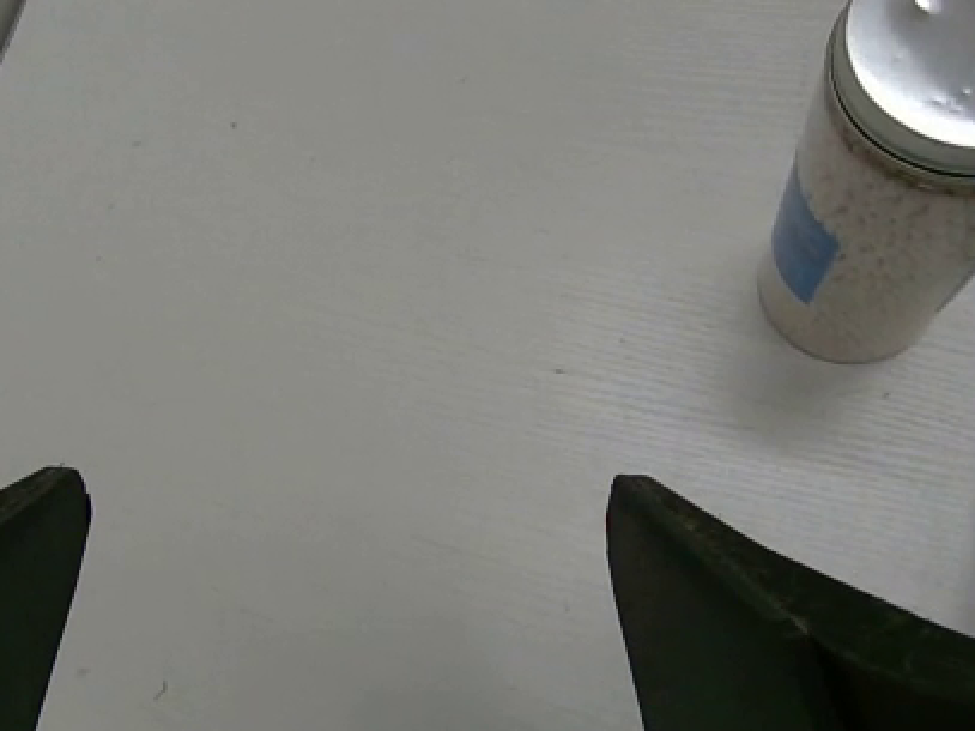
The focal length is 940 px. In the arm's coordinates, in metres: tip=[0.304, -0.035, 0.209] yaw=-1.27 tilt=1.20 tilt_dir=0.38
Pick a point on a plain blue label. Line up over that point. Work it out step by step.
Plain blue label: pixel (806, 248)
Where the gripper would land: (481, 598)
Offset right in the picture: about 0.104 m
Offset up in the picture: about 0.088 m
Picture right, in the arm's axes = (cos(yaw), sin(yaw)) = (cos(-1.27), sin(-1.27)) = (0.296, -0.955)
Picture up, in the arm's axes = (-sin(yaw), cos(yaw)) = (0.955, 0.296)
Move = offset right * picture right + offset up * picture up = 0.104 * (0.296, -0.955) + 0.088 * (0.955, 0.296) = (0.115, -0.073) m
Goal = tip + move = (0.304, -0.035) + (0.115, -0.073) = (0.419, -0.108) m
Distance to move = sqrt(0.115^2 + (-0.073)^2) = 0.136 m
Lined up before moving (within 0.02 m)? 0.136 >= 0.02, so no
